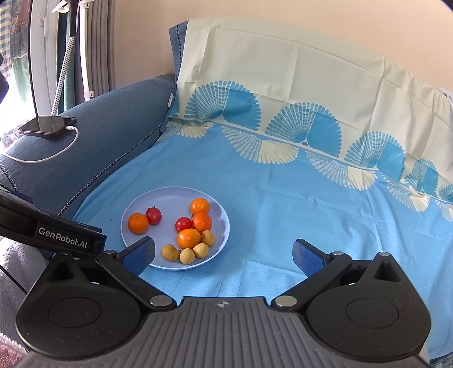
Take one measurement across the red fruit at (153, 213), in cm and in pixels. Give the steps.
Real size: about 3.4 cm
Endpoints: (150, 207), (158, 224)
Size in pixels = sqrt((158 - 150)^2 + (224 - 207)^2) = 19 px
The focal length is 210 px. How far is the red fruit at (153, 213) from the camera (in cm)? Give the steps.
Depth = focal length * real size / size in pixels = 210 * 3.4 / 19 = 37.6 cm
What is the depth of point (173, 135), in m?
0.62
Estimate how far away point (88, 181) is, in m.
0.39
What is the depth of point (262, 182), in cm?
52.2
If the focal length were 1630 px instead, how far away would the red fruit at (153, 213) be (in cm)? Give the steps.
Depth = focal length * real size / size in pixels = 1630 * 3.4 / 19 = 291.7 cm
